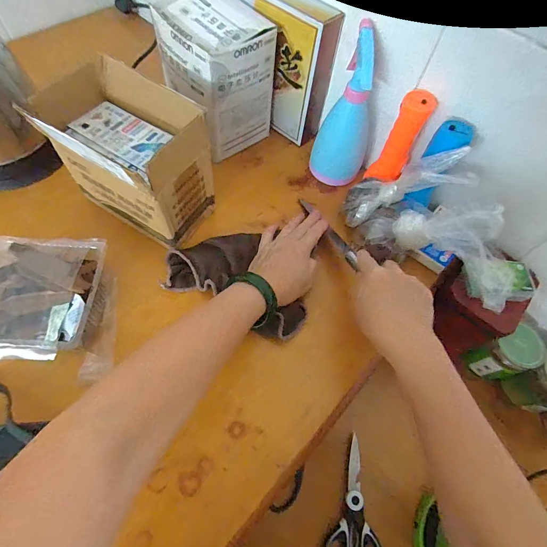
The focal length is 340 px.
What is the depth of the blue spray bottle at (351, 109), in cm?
47.7
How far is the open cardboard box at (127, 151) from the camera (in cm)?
43.8
